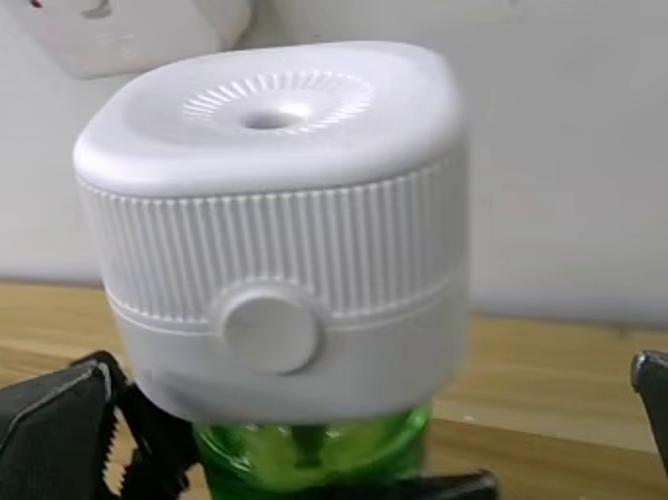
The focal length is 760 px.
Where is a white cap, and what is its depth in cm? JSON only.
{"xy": [275, 191], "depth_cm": 8.8}
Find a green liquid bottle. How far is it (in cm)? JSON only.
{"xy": [258, 464], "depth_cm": 12.4}
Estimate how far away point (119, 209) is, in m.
0.094
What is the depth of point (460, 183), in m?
0.096
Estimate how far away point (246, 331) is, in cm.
9.8
